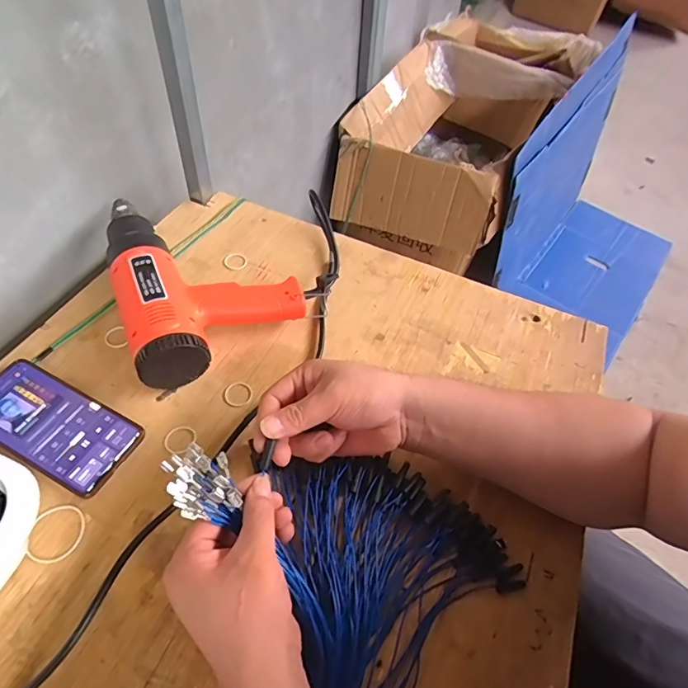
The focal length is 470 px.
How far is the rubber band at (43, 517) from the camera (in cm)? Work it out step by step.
Opposite edges: (67, 504), (47, 565)
Real span ≈ 5.4 cm
Span in pixels = √((67 − 47)² + (565 − 504)²) = 64 px
Depth = focal length × real span ÷ span in pixels = 470 × 5.4 ÷ 64 = 39.7 cm
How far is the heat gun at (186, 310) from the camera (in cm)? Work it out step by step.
Opposite edges: (113, 294), (304, 294)
Real span ≈ 22.3 cm
Span in pixels = 304 − 113 = 191 px
Depth = focal length × real span ÷ span in pixels = 470 × 22.3 ÷ 191 = 54.9 cm
